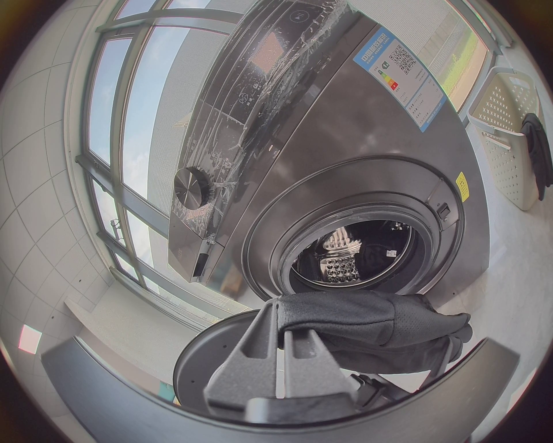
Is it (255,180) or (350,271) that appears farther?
(350,271)

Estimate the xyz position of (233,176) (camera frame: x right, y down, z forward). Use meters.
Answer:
(-0.051, -0.054, 0.170)

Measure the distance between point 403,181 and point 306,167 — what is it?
0.423 feet

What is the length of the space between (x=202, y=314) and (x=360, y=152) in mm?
3226

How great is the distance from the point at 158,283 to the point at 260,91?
9.153 feet

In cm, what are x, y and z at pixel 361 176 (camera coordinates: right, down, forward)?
(10.0, -5.3, 16.0)

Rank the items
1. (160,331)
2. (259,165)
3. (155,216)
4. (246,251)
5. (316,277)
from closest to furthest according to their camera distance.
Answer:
1. (259,165)
2. (246,251)
3. (316,277)
4. (155,216)
5. (160,331)

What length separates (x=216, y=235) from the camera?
0.236 m

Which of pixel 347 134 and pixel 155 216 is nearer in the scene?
pixel 347 134

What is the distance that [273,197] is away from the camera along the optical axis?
0.186 metres

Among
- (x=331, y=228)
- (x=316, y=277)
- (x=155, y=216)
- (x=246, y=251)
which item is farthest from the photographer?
(x=155, y=216)

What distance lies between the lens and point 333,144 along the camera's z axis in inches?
5.54

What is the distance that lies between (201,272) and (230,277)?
7.7 centimetres

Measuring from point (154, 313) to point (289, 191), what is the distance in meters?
3.712

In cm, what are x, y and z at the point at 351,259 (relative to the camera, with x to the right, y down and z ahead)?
(30.1, 15.1, 55.8)

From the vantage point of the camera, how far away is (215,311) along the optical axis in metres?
2.112

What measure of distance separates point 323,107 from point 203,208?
0.644 ft

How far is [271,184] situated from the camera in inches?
6.94

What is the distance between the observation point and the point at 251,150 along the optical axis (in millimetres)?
152

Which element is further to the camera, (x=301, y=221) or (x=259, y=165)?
(x=301, y=221)

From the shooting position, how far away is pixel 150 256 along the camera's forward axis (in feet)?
5.638

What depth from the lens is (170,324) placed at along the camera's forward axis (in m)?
2.214

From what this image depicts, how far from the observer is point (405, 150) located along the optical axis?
0.127 m
